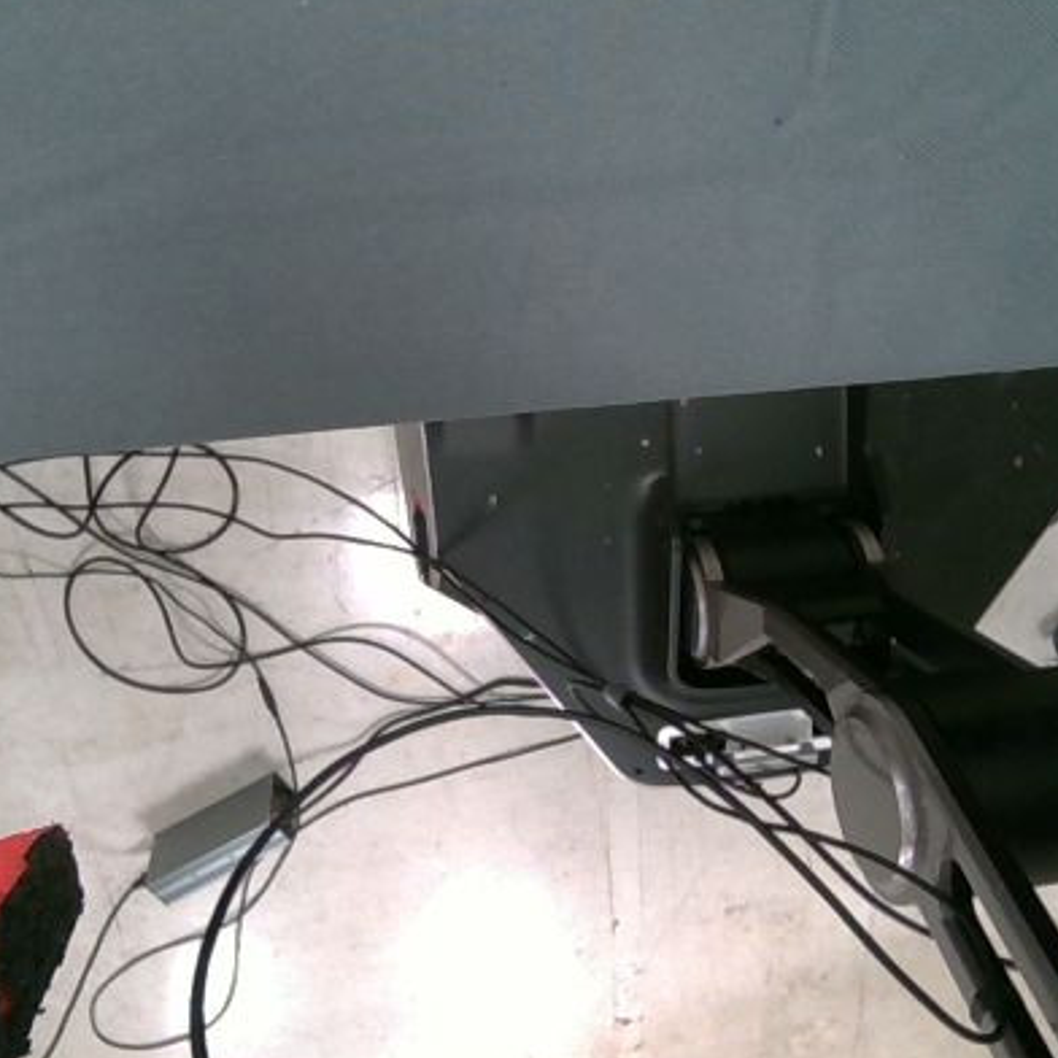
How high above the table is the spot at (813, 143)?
0.0 centimeters
